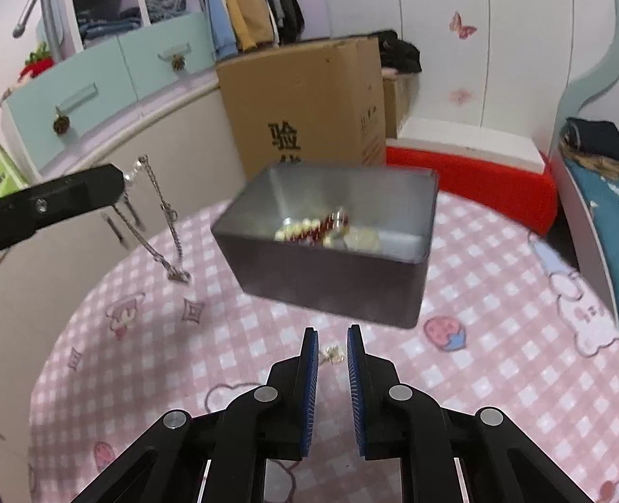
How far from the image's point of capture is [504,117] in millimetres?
1071

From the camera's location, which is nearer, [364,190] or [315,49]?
[364,190]

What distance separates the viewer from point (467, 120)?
1.186 meters

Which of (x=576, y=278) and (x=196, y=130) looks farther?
(x=196, y=130)

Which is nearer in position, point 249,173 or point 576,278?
point 576,278

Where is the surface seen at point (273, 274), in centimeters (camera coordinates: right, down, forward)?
(-2.5, 1.6, 20.1)

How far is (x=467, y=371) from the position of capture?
156 mm

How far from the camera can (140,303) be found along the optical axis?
255mm

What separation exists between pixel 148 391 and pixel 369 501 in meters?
0.177

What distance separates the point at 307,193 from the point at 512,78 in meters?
1.347

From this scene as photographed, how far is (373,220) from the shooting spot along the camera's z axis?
254 millimetres

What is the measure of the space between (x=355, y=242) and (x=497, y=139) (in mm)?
1231

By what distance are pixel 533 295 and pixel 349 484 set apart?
192 mm

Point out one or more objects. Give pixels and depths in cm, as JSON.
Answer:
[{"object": "small pearl earring", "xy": [333, 354], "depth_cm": 18.6}, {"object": "grey metal tin", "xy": [334, 280], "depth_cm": 17.9}]

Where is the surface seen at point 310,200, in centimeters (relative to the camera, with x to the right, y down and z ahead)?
(0.1, -4.6, 26.5)

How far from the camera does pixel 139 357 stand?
20.9 cm

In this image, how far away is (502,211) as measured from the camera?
1.054 metres

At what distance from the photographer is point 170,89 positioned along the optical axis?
2.621ft
